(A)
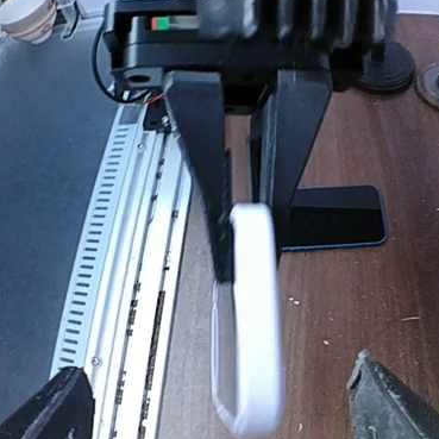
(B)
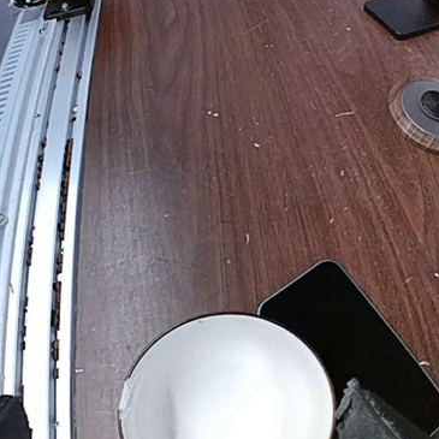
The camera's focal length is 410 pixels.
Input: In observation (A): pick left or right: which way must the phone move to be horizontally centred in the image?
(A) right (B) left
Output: B
